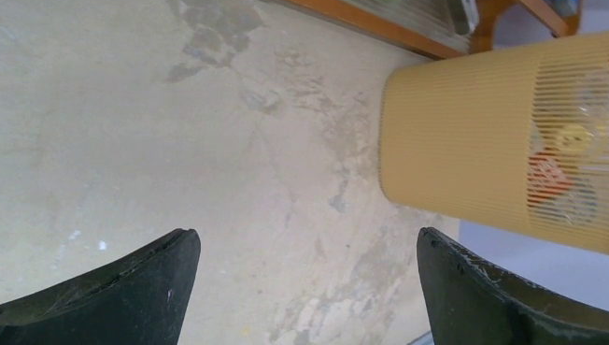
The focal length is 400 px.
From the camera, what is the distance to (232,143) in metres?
0.39

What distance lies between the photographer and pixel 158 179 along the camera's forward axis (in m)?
0.34

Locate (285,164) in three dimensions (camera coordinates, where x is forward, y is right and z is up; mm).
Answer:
(435, -20, 9)

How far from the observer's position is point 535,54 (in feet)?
1.33

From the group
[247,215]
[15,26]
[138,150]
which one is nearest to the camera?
[15,26]

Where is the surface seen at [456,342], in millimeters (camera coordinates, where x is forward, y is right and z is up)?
(105, 41, -45)

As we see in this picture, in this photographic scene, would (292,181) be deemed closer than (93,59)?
No

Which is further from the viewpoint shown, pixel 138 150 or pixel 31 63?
pixel 138 150

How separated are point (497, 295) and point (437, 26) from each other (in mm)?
603

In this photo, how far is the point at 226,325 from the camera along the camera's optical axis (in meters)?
0.40

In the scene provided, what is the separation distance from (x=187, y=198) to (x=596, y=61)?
15.67 inches

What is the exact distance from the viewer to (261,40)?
1.310 feet

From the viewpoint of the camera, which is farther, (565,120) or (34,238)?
(565,120)

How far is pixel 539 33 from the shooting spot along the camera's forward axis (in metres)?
0.66

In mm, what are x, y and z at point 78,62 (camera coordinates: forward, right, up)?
(293, -160, 79)

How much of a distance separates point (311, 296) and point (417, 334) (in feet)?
0.94

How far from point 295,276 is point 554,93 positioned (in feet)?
1.09

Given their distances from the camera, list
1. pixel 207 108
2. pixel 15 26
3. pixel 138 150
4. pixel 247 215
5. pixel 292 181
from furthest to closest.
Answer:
pixel 292 181, pixel 247 215, pixel 207 108, pixel 138 150, pixel 15 26

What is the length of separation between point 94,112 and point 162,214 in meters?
0.10

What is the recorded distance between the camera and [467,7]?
1.961 feet

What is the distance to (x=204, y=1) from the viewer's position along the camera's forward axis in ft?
1.16

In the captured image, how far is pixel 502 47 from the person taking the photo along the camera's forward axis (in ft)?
2.33

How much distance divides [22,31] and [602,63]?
1.538 feet
